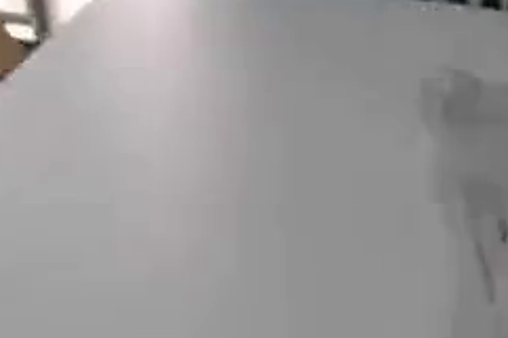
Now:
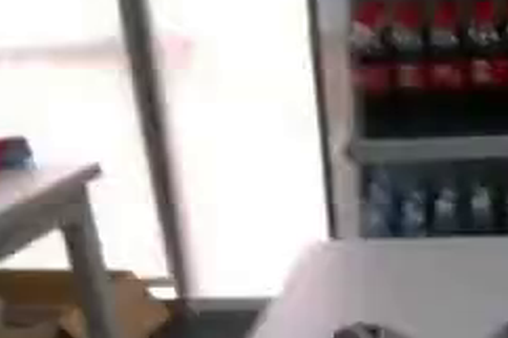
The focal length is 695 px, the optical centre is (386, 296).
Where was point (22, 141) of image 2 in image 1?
out of view
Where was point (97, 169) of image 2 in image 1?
out of view
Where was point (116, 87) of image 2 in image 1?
out of view
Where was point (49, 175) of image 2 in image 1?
out of view
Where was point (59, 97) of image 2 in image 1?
out of view
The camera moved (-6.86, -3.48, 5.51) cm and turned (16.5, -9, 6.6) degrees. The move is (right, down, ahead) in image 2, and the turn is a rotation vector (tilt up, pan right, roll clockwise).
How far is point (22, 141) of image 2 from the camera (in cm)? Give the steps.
In image 1: out of view, so can't triangulate
Estimated depth ~ 108.0 cm
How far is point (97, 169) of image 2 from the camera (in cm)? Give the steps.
In image 1: out of view, so can't triangulate
Estimated depth ~ 103.7 cm
